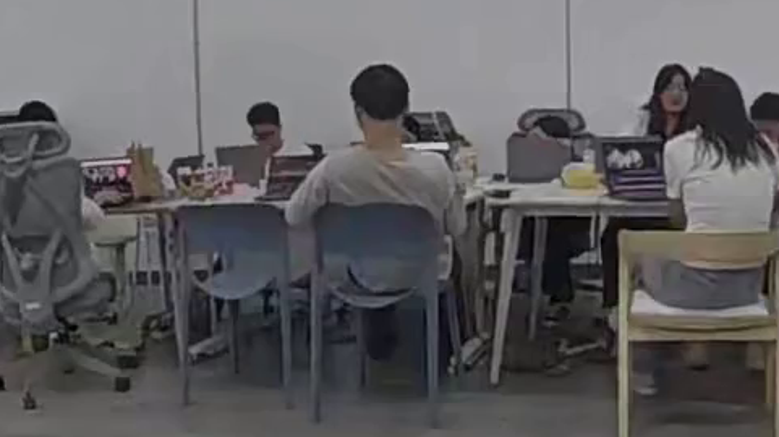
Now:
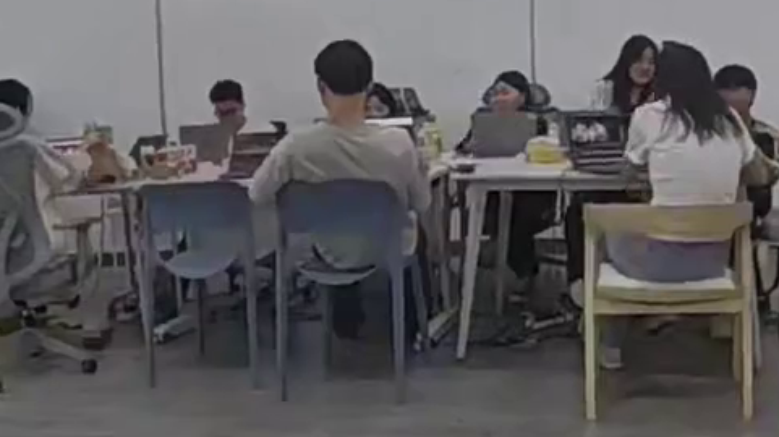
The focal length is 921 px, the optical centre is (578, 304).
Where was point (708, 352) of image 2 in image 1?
[742, 379]
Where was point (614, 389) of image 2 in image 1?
[647, 415]
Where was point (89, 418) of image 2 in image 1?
[122, 435]
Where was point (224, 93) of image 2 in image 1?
[261, 115]
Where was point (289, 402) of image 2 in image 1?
[321, 423]
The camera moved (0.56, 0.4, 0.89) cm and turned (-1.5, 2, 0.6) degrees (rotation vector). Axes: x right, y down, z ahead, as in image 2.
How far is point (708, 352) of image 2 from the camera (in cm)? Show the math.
In image 1: (742, 379)
Lens distortion: small
With the camera's turn undone = (742, 379) rotated by (1.5, -2, -0.6) degrees = (709, 353)
Disparity in x = 709 - 708 = 1 px, too small to triangulate
Depth ≈ 383.6 cm
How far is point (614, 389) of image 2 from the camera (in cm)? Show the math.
In image 1: (647, 415)
Lens distortion: small
With the camera's turn undone = (647, 415) rotated by (1.5, -2, -0.6) degrees = (616, 390)
Disparity in x = 616 - 614 = 2 px, too small to triangulate
Depth ≈ 337.0 cm
